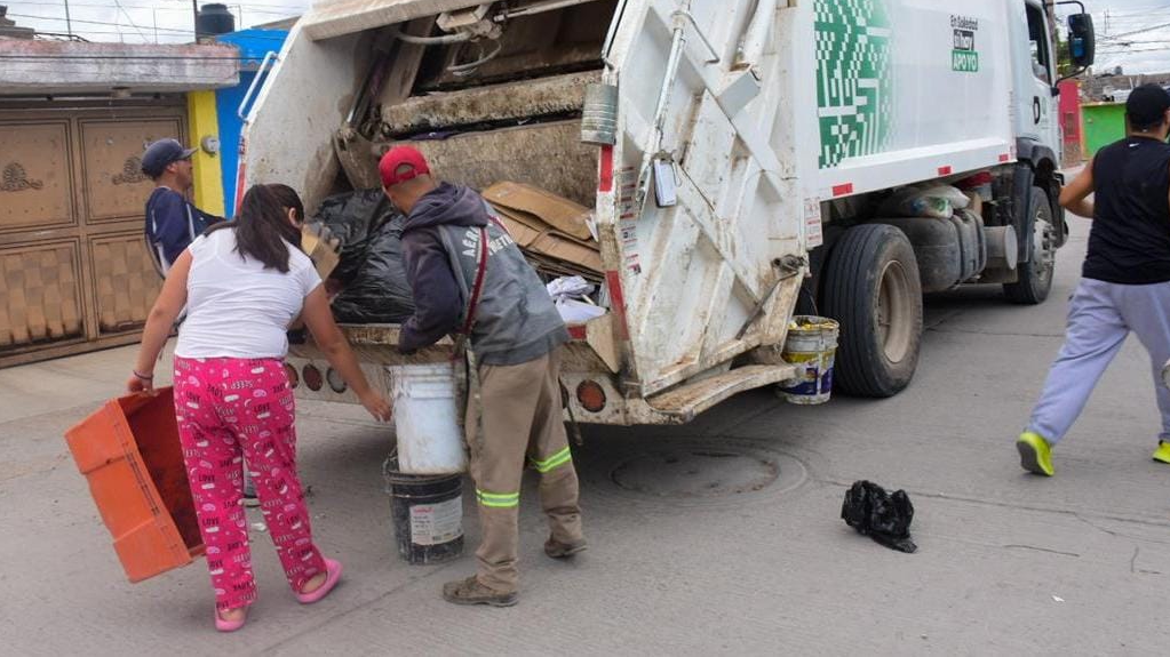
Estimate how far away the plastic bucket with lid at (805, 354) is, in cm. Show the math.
Opposite edges: (815, 315), (804, 405)
Physical size: about 39.8 cm
Apparent size = sqrt((815 - 804)^2 + (405 - 315)^2) = 91 px
Focal length: about 1150 px
Depth = focal length * physical size / apparent size = 1150 * 39.8 / 91 = 503.0 cm
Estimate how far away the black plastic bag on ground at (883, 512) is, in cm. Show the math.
Opposite edges: (840, 516), (914, 516)
Physical size: about 26.1 cm
Apparent size = 914 - 840 = 74 px
Depth = focal length * physical size / apparent size = 1150 * 26.1 / 74 = 405.6 cm
